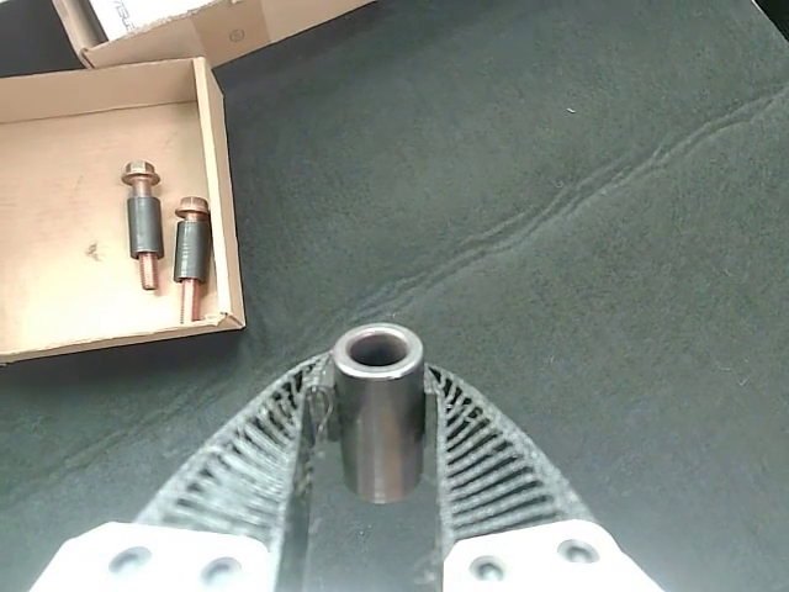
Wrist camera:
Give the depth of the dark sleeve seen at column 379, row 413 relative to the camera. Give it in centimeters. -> 11.6
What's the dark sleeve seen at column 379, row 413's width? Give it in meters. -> 0.019
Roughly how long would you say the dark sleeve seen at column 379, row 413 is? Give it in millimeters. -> 41
